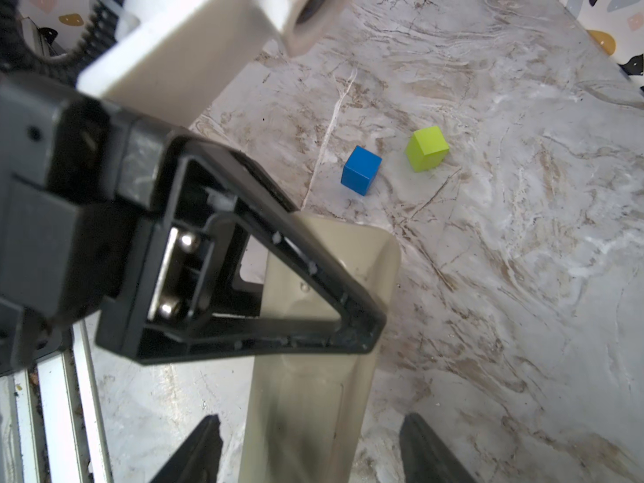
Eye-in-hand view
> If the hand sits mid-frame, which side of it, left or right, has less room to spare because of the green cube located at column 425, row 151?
right
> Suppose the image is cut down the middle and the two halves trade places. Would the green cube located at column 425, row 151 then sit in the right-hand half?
no
